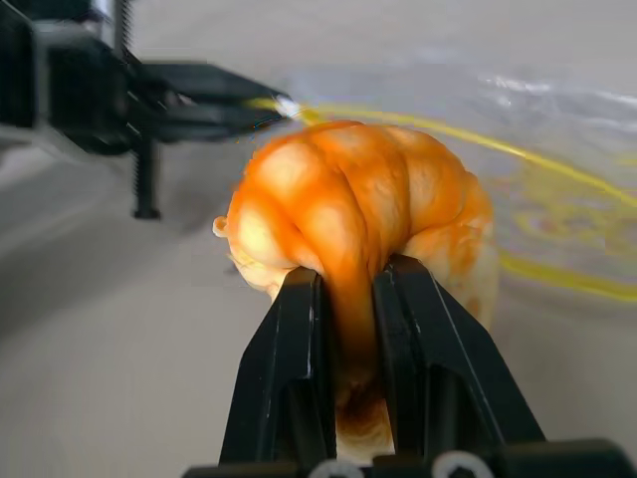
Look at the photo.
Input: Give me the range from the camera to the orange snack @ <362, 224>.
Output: That's 7.9 cm.
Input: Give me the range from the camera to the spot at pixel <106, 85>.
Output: That's 16.2 cm.
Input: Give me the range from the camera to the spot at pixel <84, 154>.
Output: That's 18.5 cm.
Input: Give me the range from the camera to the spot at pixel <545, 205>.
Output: That's 18.5 cm.
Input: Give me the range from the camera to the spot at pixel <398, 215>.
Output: That's 8.5 cm.
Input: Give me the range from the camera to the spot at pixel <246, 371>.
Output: That's 6.4 cm.
